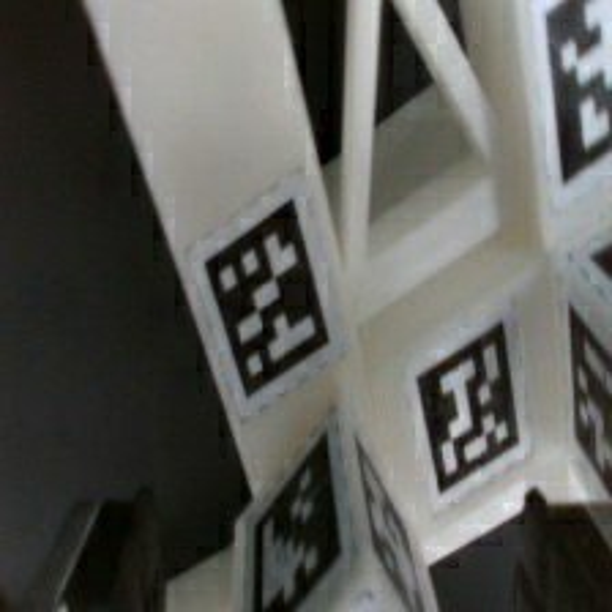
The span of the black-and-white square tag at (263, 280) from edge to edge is 2.4 centimetres.
